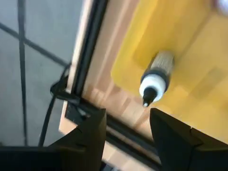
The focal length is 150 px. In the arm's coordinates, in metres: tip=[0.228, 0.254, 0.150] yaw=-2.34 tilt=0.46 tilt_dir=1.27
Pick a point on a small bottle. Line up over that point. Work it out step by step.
Small bottle: pixel (155, 85)
Where the gripper would land: (156, 63)
Gap right in the picture ≈ 0.007 m
Gap up in the picture ≈ -0.013 m
Picture right, in the arm's axes = (cos(yaw), sin(yaw)) = (cos(-2.34), sin(-2.34)) = (-0.696, -0.718)
Picture up, in the arm's axes = (-sin(yaw), cos(yaw)) = (0.718, -0.696)
Move = gap right · picture right + gap up · picture up = 0.007 · (-0.696, -0.718) + (-0.013) · (0.718, -0.696) = (-0.014, 0.004) m
Goal = tip + move = (0.228, 0.254) + (-0.014, 0.004) = (0.214, 0.258) m
Length of the move = √((-0.014)² + 0.004²) = 0.015 m
Lined up before moving (within 0.02 m)? 0.015 < 0.02, so yes
